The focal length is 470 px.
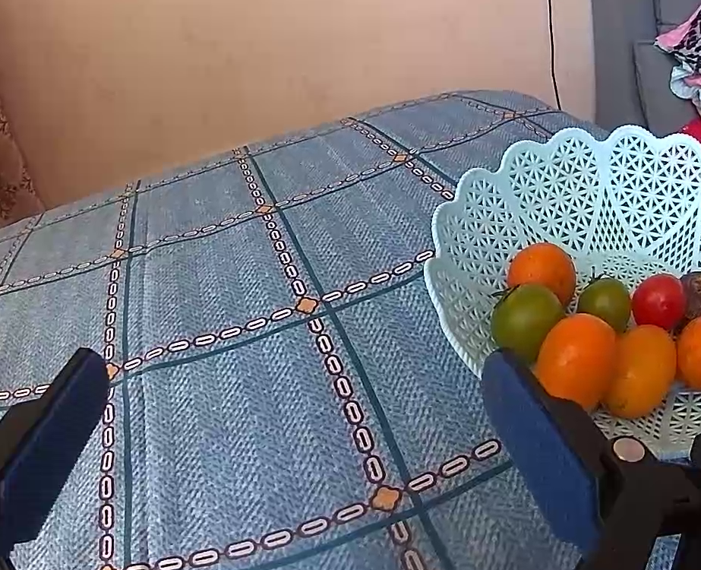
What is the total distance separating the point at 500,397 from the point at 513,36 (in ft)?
4.511

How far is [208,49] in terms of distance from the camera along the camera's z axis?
95.5 cm

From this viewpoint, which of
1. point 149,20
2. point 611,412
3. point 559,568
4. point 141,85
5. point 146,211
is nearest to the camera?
point 559,568

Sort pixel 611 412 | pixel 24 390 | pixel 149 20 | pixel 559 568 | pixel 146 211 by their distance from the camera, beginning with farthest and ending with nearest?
pixel 149 20, pixel 146 211, pixel 24 390, pixel 611 412, pixel 559 568

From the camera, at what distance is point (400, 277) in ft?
0.958

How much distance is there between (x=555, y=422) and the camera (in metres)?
0.078

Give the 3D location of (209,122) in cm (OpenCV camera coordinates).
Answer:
(-34.1, -39.5, 105.8)

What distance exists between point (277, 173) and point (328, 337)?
0.227 metres

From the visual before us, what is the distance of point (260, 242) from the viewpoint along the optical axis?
340mm

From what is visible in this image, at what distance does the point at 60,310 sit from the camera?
30.0cm

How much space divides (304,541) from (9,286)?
33.3 cm

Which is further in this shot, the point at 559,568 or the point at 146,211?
the point at 146,211

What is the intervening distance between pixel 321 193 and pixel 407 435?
0.239 meters

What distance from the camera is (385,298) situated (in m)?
0.280

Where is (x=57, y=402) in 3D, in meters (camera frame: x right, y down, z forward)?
(-0.054, 0.024, 0.074)

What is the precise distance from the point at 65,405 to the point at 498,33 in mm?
1392

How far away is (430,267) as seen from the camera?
0.706 ft

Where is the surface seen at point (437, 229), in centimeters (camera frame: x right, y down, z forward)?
(4.6, -2.8, 23.9)

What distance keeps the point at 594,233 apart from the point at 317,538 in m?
0.237

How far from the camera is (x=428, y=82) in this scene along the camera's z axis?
3.867ft

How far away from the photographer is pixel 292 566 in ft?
0.544

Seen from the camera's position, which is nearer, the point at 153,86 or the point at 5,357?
the point at 5,357

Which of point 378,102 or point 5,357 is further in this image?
point 378,102
